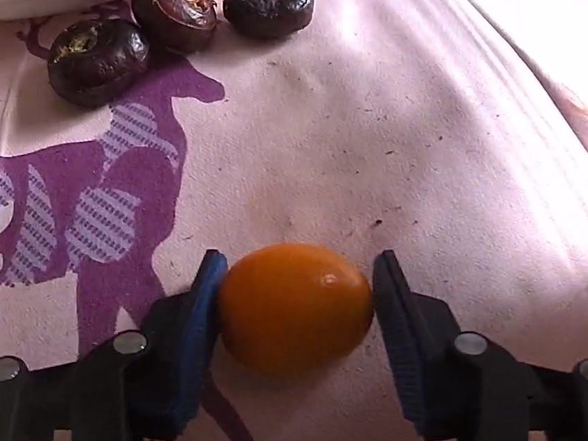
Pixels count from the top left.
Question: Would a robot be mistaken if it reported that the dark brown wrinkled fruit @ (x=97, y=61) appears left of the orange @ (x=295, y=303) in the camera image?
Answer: No.

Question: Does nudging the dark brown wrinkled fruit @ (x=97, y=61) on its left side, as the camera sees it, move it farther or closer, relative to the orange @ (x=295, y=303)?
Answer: Closer.

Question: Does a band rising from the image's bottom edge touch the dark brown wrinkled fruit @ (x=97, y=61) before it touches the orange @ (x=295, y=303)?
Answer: No.

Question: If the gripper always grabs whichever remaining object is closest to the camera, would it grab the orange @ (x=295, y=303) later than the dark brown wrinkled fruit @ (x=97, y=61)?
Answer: No.

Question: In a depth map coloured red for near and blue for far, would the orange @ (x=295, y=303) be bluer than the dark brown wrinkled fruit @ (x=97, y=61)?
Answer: No.

